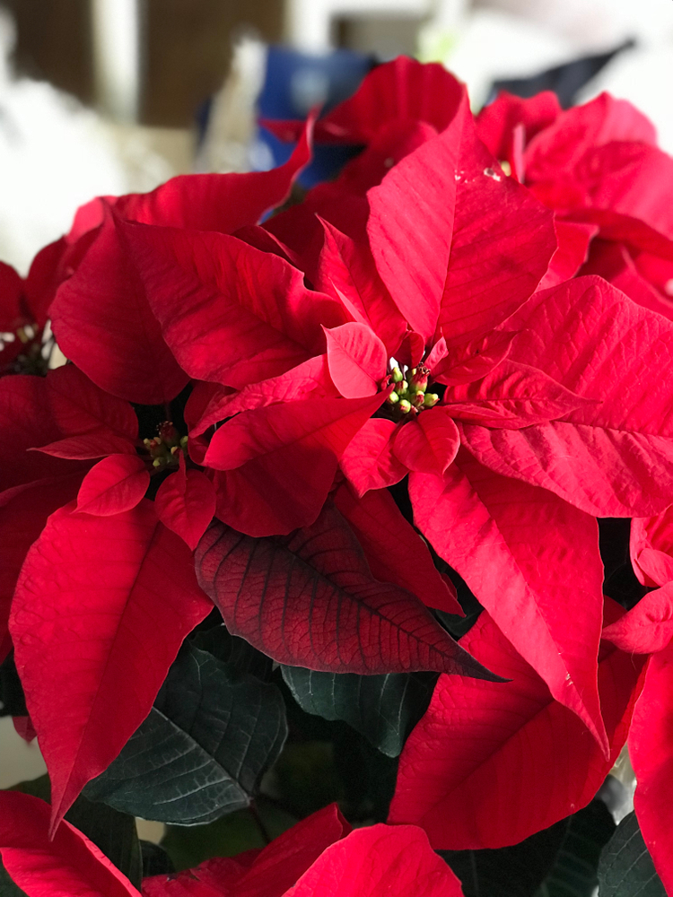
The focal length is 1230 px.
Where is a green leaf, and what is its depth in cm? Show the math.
Location: (196, 744)
Edge pixels: (125, 811), (266, 683)
Size in the image = sqrt((266 - 125)^2 + (811 - 683)^2) = 190 px
Actual size ≈ 7.4 cm
Depth = focal length * actual size / size in the image = 1230 * 7.4 / 190 = 47.9 cm
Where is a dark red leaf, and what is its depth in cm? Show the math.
Location: (322, 603)
Edge pixels: (198, 552), (489, 675)
Size in the image = sqrt((489 - 198)^2 + (675 - 552)^2) = 316 px
Actual size ≈ 10.6 cm
Depth = focal length * actual size / size in the image = 1230 * 10.6 / 316 = 41.3 cm
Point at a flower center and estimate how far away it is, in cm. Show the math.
Location: (409, 392)
Edge pixels: (400, 420), (419, 364)
Size in the image = sqrt((419 - 400)^2 + (420 - 364)^2) = 59 px
Actual size ≈ 2.1 cm
Depth = focal length * actual size / size in the image = 1230 * 2.1 / 59 = 43.8 cm
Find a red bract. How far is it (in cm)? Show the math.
Location: (99, 634)
Edge pixels: (56, 822), (144, 500)
Size in the image = sqrt((144 - 56)^2 + (822 - 500)^2) = 334 px
Actual size ≈ 11.3 cm
Depth = focal length * actual size / size in the image = 1230 * 11.3 / 334 = 41.6 cm
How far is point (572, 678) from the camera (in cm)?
39.7
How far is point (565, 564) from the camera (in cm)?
41.0
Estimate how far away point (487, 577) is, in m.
0.403
